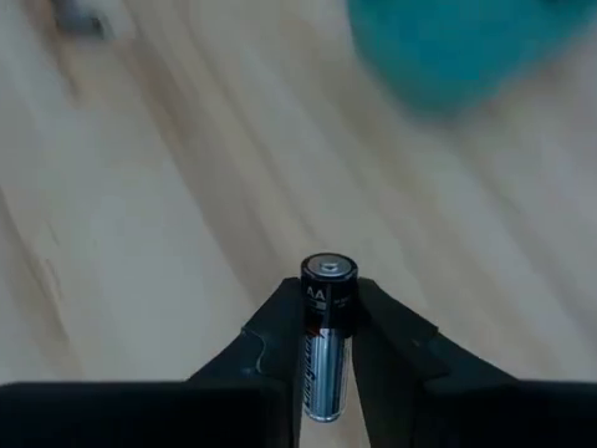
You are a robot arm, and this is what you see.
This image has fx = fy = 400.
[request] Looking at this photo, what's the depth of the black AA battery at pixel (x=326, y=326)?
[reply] 0.095 m
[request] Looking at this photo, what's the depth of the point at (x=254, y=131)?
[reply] 0.243 m
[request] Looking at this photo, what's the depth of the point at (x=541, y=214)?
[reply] 0.217 m
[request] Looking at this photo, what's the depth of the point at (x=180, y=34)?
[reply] 0.259 m
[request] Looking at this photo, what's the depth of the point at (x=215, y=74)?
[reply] 0.252 m
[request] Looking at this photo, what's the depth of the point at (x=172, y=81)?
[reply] 0.255 m
